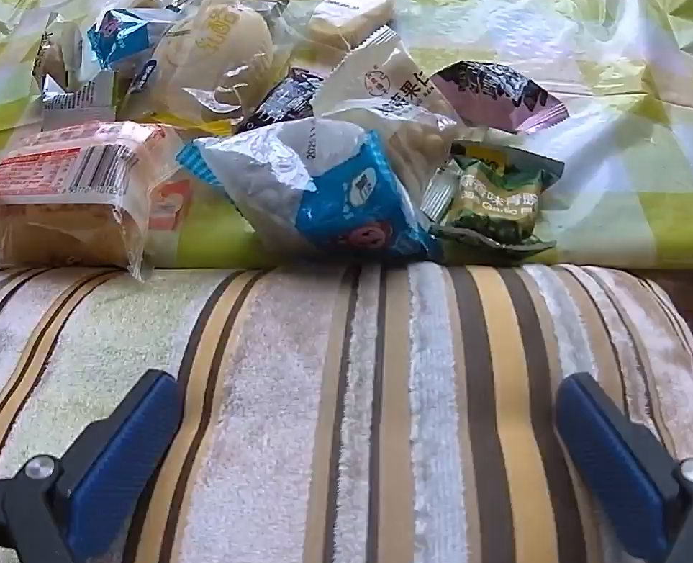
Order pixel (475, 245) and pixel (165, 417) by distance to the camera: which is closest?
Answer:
pixel (165, 417)
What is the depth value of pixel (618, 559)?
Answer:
around 72 mm
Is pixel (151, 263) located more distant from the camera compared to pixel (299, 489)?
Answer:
yes
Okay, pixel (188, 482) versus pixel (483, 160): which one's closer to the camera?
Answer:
pixel (188, 482)
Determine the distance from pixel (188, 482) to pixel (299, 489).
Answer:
around 27 mm
